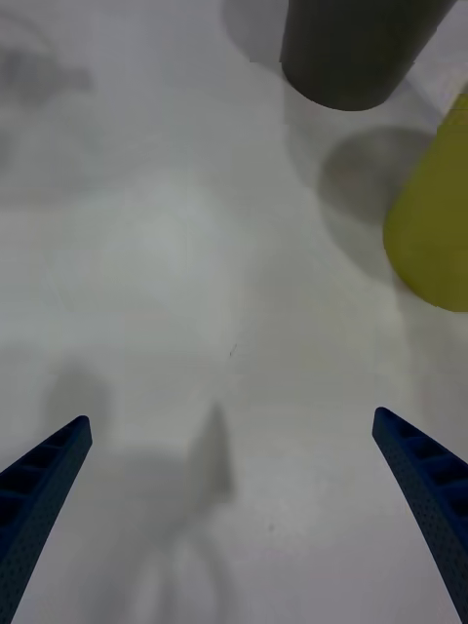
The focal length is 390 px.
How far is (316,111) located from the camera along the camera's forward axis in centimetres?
46.7

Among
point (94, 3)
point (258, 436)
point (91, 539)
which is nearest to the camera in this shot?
point (91, 539)

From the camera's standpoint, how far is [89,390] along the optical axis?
306mm

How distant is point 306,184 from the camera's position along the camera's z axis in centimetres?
42.3

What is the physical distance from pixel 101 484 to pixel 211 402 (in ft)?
0.34

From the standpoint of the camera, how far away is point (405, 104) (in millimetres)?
486

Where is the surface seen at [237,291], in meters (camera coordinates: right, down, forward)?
(0.007, -0.023, 0.363)

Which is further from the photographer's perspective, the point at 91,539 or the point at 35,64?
the point at 35,64

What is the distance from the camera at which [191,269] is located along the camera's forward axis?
0.36 metres

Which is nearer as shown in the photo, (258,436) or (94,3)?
(258,436)

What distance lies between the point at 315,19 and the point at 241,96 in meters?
0.11

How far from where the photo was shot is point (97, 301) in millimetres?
336

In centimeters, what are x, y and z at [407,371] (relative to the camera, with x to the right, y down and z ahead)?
(16.5, 5.3, 35.5)

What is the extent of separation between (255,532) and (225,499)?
33mm

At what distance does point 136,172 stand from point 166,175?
0.099ft

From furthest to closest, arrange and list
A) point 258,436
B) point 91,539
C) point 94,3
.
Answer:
point 94,3, point 258,436, point 91,539

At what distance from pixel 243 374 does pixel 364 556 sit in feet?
0.56

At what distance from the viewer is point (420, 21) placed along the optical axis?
38.1cm

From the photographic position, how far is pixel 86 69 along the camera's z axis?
0.44 meters

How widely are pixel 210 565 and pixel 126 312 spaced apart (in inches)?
8.20

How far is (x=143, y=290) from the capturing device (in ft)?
1.14

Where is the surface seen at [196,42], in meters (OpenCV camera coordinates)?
(-0.043, -0.351, 0.487)
